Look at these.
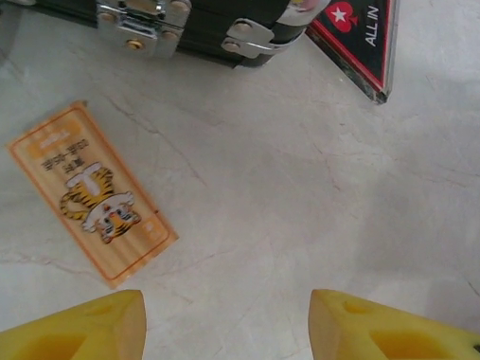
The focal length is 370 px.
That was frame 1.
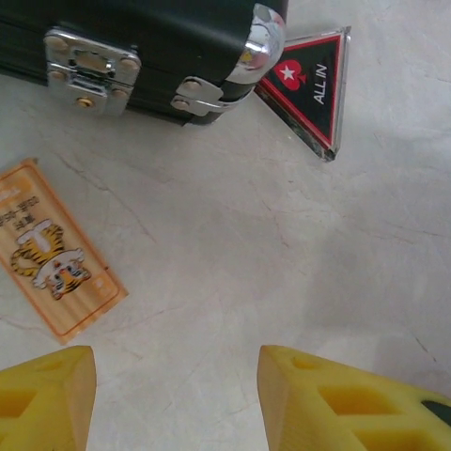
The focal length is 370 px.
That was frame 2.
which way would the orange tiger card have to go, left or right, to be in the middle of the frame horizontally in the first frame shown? Right.
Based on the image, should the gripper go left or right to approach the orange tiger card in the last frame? Left.
